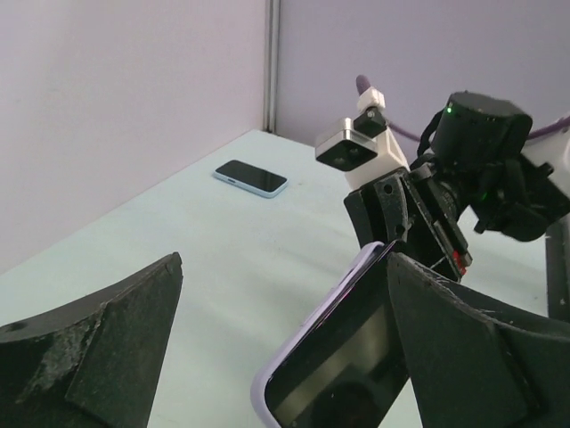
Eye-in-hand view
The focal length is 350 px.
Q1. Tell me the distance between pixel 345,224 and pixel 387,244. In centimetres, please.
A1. The real-world distance between pixel 345,224 and pixel 387,244 is approximately 38.4 cm.

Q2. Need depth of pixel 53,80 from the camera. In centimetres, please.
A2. The z-distance from the camera to pixel 53,80 is 46.9 cm.

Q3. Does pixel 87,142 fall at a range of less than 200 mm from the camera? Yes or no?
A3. no

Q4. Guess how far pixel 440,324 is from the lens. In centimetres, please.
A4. Along the camera's viewing axis, pixel 440,324 is 9.7 cm out.

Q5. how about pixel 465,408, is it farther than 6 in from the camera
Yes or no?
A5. no

